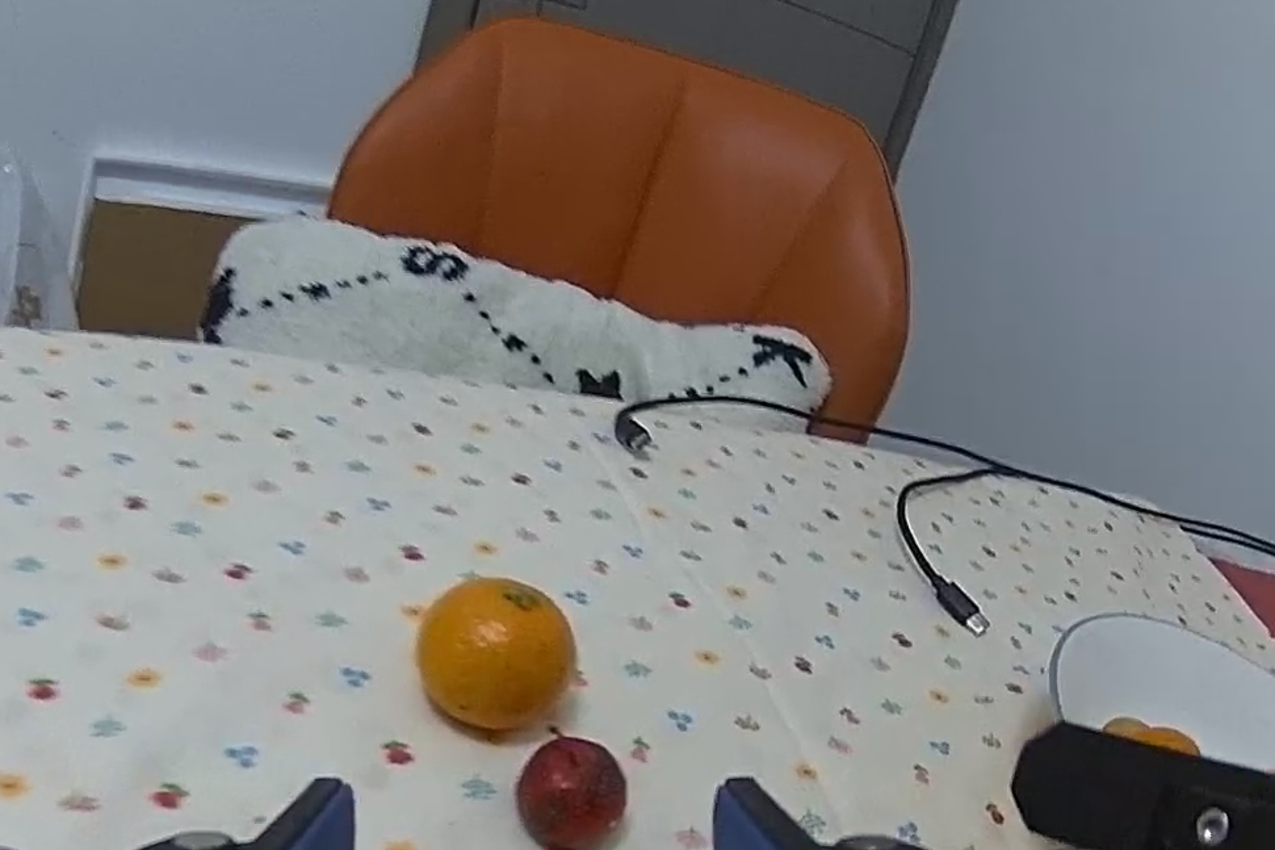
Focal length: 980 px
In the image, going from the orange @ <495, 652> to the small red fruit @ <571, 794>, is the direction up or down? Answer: down
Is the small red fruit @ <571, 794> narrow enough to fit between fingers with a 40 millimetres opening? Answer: yes
